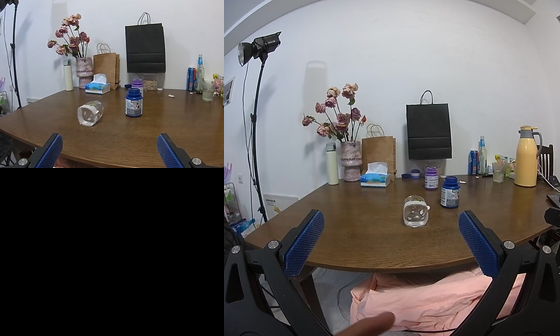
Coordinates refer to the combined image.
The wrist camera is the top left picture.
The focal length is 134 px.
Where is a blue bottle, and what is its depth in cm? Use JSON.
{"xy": [134, 102], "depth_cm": 45.3}
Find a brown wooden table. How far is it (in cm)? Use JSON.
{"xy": [177, 127], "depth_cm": 37.1}
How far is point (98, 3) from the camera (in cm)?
89.6
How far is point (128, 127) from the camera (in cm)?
39.8
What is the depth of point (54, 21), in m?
1.056
